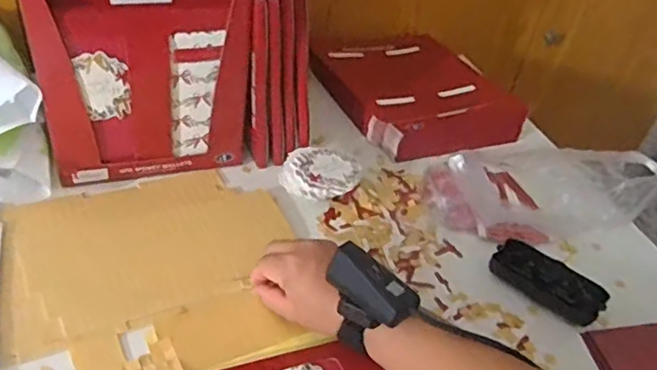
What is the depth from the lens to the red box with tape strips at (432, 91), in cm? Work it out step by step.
Opposite edges: (312, 48), (527, 114)
True size parallel to the image plane ≈ 30.9 cm
Size in the image = √((527 − 312)² + (114 − 48)²) = 225 px
Focal length ≈ 580 px
Distance from the camera = focal length × true size ÷ size in the image = 580 × 30.9 ÷ 225 = 79.7 cm
